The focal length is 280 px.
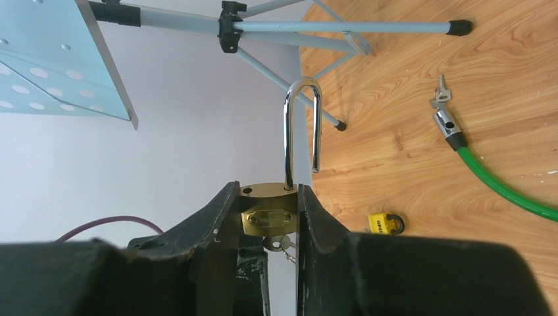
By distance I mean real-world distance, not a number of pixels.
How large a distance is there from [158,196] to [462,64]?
673 mm

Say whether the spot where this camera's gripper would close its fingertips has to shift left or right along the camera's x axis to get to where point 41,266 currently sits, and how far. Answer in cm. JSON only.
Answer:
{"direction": "left", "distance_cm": 2.1}

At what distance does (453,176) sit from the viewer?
388mm

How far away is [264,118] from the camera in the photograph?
0.834 m

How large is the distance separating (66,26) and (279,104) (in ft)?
1.951

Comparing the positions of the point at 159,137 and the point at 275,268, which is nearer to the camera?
the point at 159,137

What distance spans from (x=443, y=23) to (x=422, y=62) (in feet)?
0.252

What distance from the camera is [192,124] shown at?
759mm

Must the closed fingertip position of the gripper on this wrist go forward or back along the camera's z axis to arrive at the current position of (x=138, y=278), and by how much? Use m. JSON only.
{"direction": "back", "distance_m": 0.105}

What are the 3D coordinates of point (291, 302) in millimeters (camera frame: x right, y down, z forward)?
(42, 407, 783)

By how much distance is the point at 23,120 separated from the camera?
2.059ft

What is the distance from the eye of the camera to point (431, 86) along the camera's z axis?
1.376 feet

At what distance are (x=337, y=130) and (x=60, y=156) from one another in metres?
0.640

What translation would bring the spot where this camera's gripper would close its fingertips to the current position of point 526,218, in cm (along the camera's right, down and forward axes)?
(28.3, 5.1, 16.0)

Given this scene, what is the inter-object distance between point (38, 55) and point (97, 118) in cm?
35.4

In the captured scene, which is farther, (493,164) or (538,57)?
(493,164)

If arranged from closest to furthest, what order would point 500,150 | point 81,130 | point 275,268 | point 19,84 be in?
point 500,150 < point 19,84 < point 81,130 < point 275,268

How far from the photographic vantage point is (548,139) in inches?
11.45

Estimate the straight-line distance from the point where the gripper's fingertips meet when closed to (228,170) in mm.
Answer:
637

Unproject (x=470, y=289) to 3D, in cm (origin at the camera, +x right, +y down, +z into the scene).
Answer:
(2.1, 1.4, 3.0)

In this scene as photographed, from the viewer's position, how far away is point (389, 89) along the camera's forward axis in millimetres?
499

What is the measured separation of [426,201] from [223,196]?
40.2 cm

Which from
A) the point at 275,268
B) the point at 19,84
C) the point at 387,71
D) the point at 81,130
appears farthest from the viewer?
the point at 275,268

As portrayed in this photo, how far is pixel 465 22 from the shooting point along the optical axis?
35.5 centimetres

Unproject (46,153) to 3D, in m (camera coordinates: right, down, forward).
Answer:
(-0.521, -0.008, 0.634)

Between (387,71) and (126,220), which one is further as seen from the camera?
(126,220)

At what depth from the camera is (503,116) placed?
330mm
